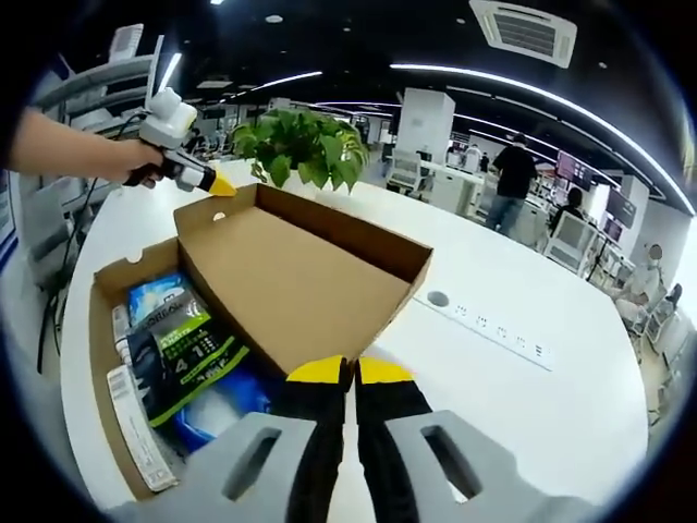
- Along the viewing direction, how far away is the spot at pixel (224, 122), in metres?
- 4.93 m
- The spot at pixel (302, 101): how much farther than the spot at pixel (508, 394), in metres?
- 5.30 m
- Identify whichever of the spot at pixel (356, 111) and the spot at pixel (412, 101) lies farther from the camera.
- the spot at pixel (356, 111)
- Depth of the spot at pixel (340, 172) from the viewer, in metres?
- 0.53 m
